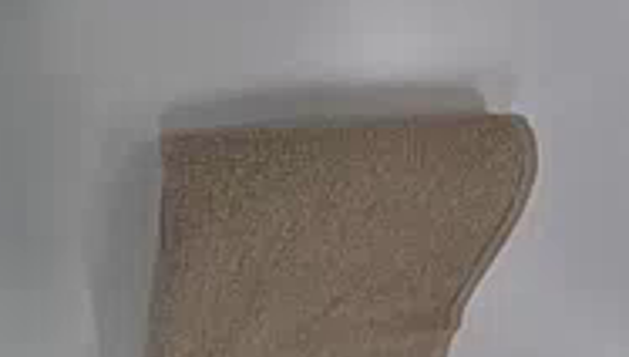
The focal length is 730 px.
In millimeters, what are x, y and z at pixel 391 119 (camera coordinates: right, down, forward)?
(33, -26, 323)

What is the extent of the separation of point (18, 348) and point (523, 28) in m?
0.259

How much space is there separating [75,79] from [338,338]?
0.600ft

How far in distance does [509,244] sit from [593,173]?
6.5cm

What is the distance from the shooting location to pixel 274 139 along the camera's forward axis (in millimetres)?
283

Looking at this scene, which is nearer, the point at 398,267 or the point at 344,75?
the point at 344,75

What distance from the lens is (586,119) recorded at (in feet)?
1.312

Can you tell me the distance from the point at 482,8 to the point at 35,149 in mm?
198

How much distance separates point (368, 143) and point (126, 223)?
103mm

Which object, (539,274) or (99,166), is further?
(539,274)

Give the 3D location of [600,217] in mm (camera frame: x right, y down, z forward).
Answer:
(170, 23, 452)

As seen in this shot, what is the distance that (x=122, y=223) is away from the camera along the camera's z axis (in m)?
0.278

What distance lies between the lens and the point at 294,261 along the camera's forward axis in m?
0.310

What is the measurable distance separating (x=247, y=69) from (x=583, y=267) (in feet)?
0.959

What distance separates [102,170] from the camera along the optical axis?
0.860ft

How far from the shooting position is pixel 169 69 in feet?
0.843

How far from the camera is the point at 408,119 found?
326mm

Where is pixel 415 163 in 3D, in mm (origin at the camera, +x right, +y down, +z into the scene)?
(43, -7, 319)

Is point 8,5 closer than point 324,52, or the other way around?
point 8,5

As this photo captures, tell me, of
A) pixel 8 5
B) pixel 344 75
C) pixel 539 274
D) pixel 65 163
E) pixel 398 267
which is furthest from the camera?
pixel 539 274

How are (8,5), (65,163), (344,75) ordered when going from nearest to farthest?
(8,5) < (65,163) < (344,75)

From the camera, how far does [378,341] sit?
372 mm

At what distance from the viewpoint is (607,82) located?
1.290ft
